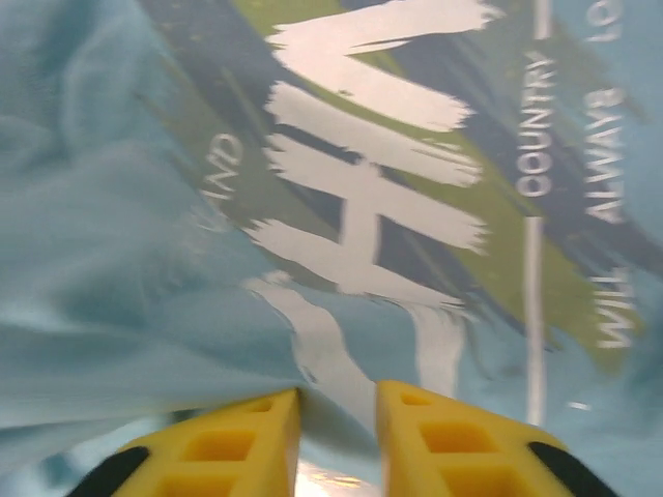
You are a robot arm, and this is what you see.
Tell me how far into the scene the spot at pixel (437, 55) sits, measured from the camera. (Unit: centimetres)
about 20.0 cm
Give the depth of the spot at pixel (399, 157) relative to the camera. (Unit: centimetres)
about 20.3 cm
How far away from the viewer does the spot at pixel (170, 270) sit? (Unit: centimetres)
about 18.4 cm
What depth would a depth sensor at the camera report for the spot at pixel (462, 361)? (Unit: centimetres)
about 17.9 cm
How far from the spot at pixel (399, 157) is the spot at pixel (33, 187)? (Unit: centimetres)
about 18.3 cm
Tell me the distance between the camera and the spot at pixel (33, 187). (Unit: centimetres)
about 19.9 cm
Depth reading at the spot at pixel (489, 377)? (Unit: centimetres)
about 18.0 cm
